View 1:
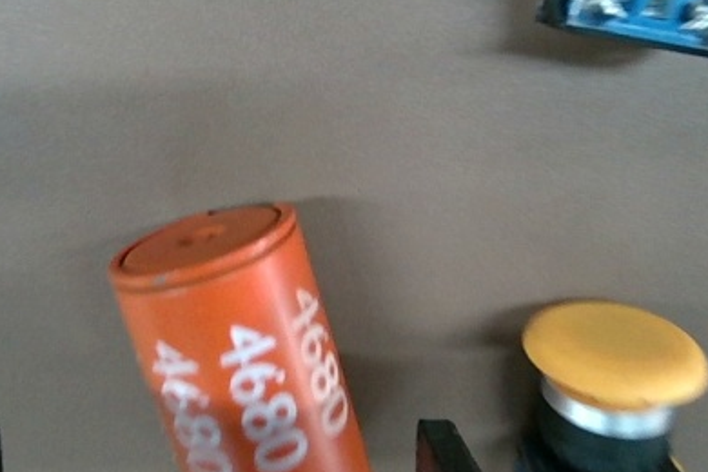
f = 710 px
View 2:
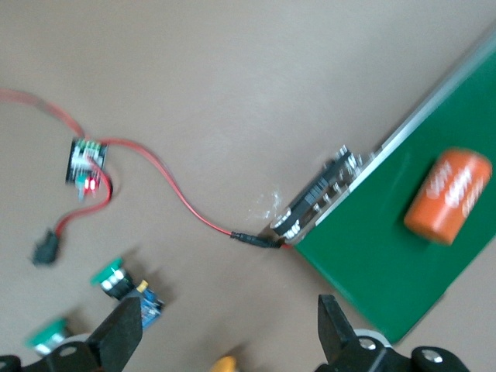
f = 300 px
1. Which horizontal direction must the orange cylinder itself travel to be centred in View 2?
left
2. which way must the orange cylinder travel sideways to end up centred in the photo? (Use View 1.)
right
